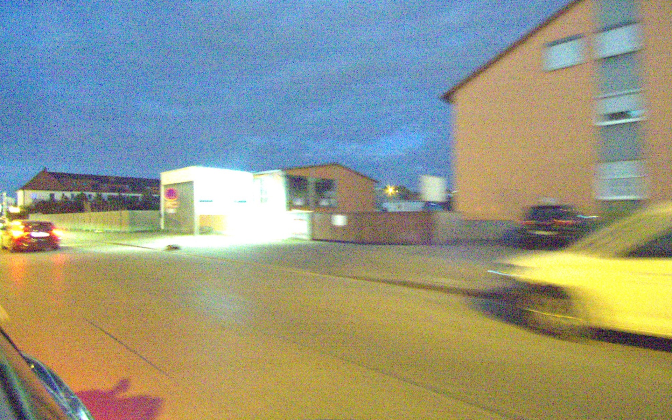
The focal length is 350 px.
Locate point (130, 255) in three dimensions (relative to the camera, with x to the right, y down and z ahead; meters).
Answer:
(-8.00, 1.82, 13.91)

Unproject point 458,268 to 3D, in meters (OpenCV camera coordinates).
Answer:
(3.28, 1.49, 8.94)

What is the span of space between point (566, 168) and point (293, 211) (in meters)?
14.3

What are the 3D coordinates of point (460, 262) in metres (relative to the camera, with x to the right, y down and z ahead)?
(3.66, 1.47, 9.88)

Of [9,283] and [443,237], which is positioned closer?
[9,283]

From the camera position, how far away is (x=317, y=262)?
11.3 meters

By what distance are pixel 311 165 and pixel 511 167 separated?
12.3m

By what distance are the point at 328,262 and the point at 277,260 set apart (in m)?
2.07

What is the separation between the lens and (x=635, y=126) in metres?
14.0

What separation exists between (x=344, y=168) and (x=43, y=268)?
19797mm

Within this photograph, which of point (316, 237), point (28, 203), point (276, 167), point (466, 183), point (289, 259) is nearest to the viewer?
point (289, 259)

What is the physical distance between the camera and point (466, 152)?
18462mm

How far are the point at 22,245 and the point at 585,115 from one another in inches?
952

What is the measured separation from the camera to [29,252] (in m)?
15.1

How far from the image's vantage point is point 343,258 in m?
11.7

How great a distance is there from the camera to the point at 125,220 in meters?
32.6

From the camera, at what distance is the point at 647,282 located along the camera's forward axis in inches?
152

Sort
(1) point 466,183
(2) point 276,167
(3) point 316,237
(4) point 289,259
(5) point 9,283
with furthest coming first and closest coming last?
1. (2) point 276,167
2. (3) point 316,237
3. (1) point 466,183
4. (4) point 289,259
5. (5) point 9,283

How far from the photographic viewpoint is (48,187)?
7805 cm

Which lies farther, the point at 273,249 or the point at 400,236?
the point at 400,236

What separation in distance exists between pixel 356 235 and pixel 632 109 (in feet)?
42.2

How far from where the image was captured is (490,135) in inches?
694
